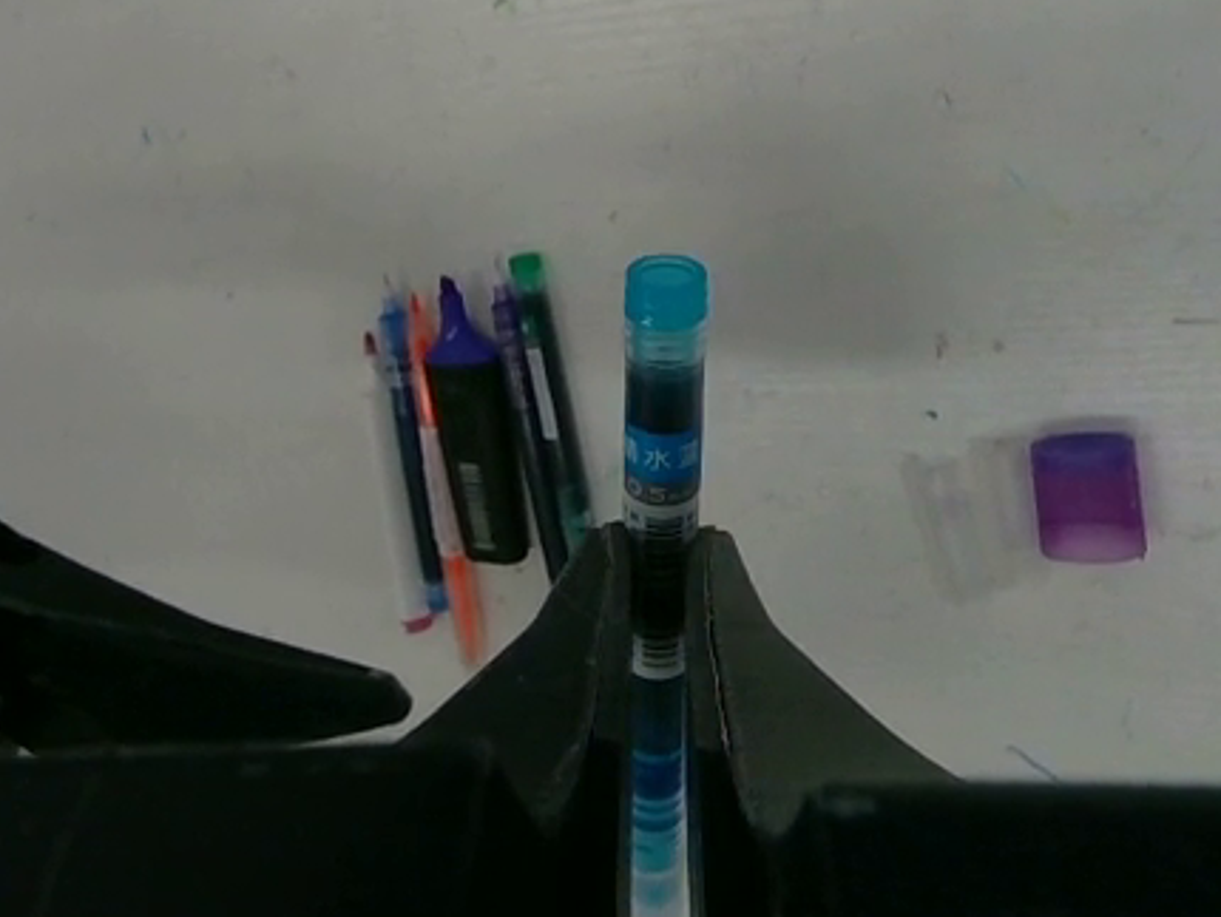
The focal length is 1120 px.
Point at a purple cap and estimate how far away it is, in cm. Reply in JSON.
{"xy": [1086, 472], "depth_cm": 28.7}
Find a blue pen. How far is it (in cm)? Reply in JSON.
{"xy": [393, 322], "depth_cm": 37.3}
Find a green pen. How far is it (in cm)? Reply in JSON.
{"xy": [563, 458], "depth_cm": 36.0}
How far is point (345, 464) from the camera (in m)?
0.408
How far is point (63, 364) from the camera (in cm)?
45.7
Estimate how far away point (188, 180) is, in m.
0.399
